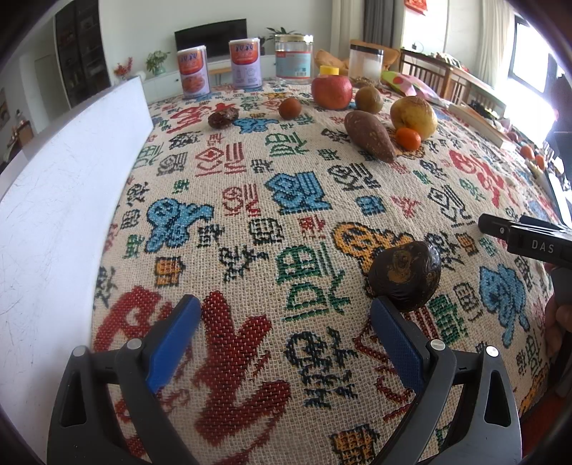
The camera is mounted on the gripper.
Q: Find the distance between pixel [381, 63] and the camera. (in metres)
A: 0.376 m, roughly.
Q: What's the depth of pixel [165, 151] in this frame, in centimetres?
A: The camera is 22.7 cm from pixel [165, 151].
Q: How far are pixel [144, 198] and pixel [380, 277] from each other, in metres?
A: Roughly 0.201 m.
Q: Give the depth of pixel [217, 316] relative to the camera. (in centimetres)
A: Estimated at 11.1 cm.
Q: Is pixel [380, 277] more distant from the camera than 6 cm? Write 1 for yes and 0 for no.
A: 1
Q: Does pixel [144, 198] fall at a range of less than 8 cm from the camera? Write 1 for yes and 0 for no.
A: 0
